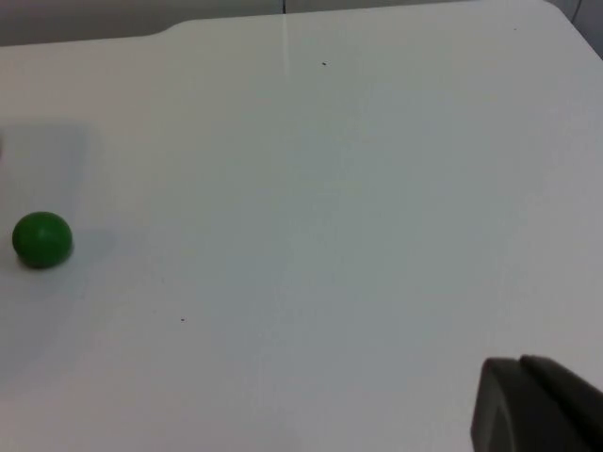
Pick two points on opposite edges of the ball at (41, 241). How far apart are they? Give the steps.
Real size: about 4.7 cm
Endpoints: (41, 211), (41, 268)
Apparent size = 268 - 211 = 57 px
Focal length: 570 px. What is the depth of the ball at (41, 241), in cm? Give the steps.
Depth = focal length * real size / apparent size = 570 * 4.7 / 57 = 47.0 cm
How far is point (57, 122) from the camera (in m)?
0.60
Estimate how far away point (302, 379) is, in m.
0.42
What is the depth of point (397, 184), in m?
0.55
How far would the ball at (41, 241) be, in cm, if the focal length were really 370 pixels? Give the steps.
Depth = focal length * real size / apparent size = 370 * 4.7 / 57 = 30.5 cm
